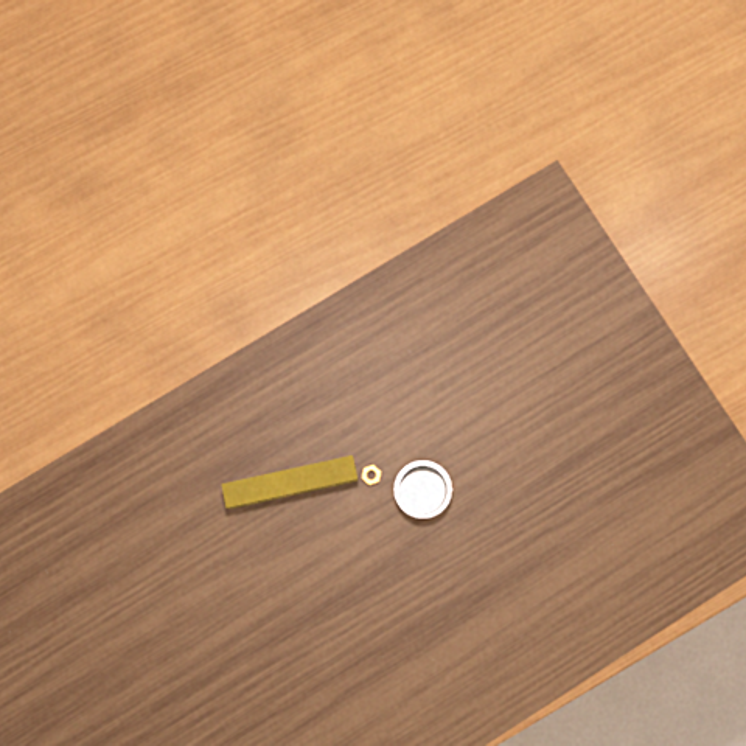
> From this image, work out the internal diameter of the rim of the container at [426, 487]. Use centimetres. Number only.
3.7
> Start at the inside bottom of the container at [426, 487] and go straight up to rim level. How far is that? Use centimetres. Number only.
2.3
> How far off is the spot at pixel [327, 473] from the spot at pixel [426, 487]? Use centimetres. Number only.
8.0
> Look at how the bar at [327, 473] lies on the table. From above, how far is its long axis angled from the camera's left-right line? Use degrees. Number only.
12
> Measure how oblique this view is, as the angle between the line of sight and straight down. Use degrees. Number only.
9
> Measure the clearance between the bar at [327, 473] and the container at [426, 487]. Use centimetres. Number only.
2.9
